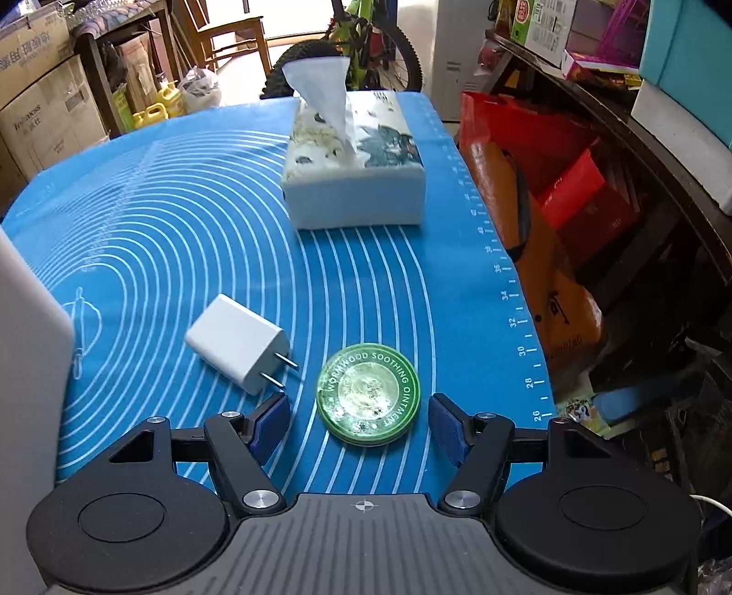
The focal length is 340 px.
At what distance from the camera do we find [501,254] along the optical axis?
22.4cm

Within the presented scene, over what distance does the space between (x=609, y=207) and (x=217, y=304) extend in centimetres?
65.9

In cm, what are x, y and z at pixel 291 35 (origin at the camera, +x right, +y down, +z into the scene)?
(-61.0, -235.7, 202.9)

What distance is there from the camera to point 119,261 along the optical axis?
8.98 inches

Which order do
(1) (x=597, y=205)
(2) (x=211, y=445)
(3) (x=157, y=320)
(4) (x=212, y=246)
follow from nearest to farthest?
(2) (x=211, y=445), (3) (x=157, y=320), (4) (x=212, y=246), (1) (x=597, y=205)

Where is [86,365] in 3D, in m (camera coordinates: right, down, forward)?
(-0.197, 0.031, 0.180)

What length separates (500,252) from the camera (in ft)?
0.740

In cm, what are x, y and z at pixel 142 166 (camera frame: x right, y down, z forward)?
(-25.9, -18.0, 30.5)

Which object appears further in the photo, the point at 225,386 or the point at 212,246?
the point at 212,246

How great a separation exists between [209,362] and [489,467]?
0.143m

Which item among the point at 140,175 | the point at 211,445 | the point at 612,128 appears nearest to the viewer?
the point at 211,445

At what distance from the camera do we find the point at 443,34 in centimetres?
86.7

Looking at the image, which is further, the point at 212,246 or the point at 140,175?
the point at 140,175

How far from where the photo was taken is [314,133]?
21.0cm

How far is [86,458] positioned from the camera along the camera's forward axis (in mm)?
147

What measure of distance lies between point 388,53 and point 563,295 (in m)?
1.279

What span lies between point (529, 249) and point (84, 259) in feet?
1.813

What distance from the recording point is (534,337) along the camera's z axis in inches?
7.51

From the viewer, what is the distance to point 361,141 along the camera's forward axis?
20.1cm

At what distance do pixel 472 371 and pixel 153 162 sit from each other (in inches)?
15.35

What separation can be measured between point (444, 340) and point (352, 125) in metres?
0.156

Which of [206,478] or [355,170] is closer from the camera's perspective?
[206,478]

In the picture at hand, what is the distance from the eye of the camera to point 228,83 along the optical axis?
152.6 cm
